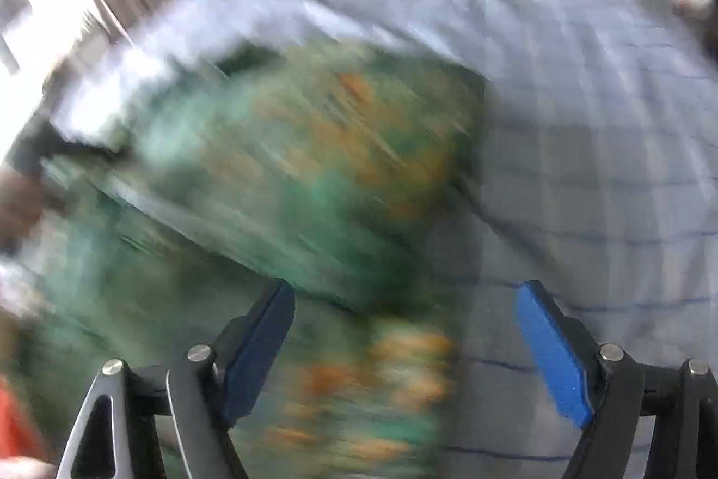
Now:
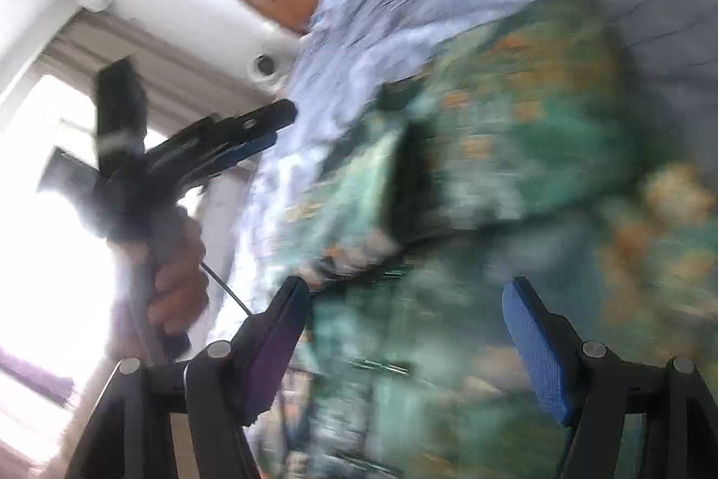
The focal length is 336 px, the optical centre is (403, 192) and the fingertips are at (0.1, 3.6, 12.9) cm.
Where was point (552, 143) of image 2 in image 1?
[298, 216]
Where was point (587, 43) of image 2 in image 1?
[426, 135]
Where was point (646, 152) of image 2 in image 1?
[405, 292]
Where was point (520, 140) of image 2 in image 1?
[276, 191]
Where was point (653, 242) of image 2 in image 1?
[353, 397]
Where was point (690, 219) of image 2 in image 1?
[405, 403]
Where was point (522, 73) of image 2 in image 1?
[332, 123]
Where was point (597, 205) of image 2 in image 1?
[318, 312]
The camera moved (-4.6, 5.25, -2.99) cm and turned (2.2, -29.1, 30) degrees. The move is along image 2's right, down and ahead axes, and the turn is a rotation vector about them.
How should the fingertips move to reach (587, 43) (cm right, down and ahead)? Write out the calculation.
Same point in image 1: (426, 135)
Lens distortion: too large to triangulate
Estimated depth ≈ 19.1 cm
Right of the camera ≈ 12.8 cm
Down from the camera ≈ -10.3 cm
Offset = (right, down, depth) - fingertips = (12.8, -10.3, 19.1) - (0.1, 3.6, 12.9) = (12.7, -13.9, 6.2) cm
Between the fingers? no
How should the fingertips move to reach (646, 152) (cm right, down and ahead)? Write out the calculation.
Same point in image 1: (405, 292)
Lens distortion: too large to triangulate
Estimated depth ≈ 16.6 cm
Right of the camera ≈ 15.1 cm
Down from the camera ≈ -2.5 cm
Offset = (right, down, depth) - fingertips = (15.1, -2.5, 16.6) - (0.1, 3.6, 12.9) = (15.0, -6.1, 3.7) cm
Between the fingers? no
